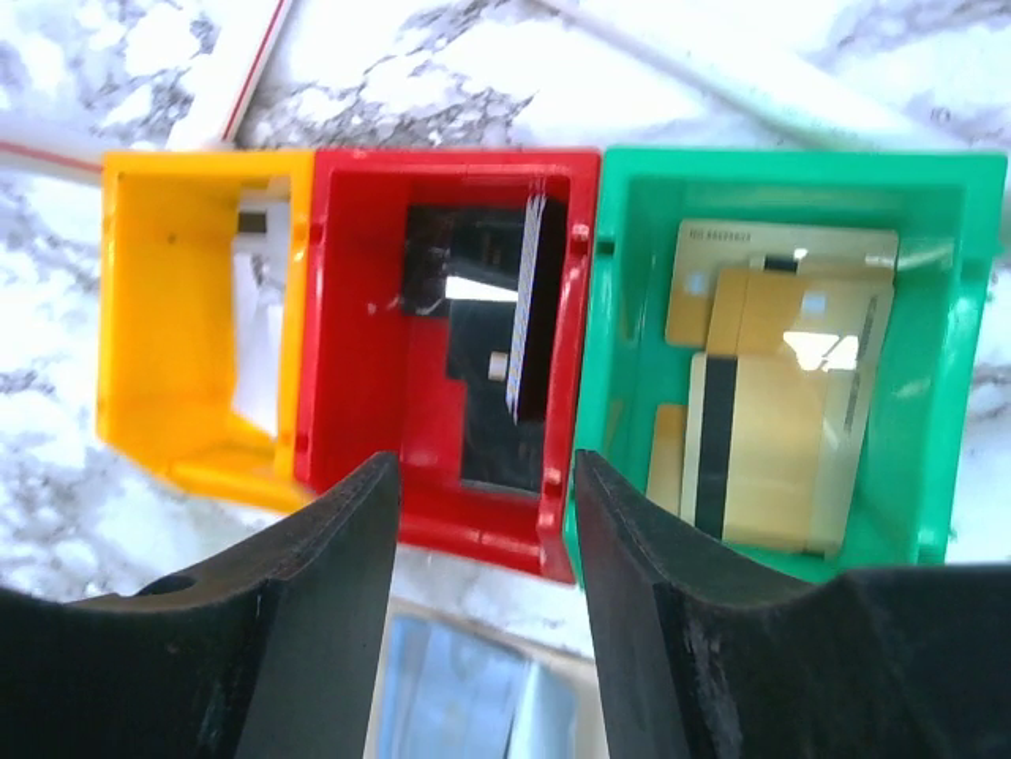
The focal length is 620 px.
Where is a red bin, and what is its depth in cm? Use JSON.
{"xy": [376, 388], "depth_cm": 30.6}
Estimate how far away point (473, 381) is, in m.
0.30
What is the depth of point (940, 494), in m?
0.19
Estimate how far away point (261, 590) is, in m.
0.07
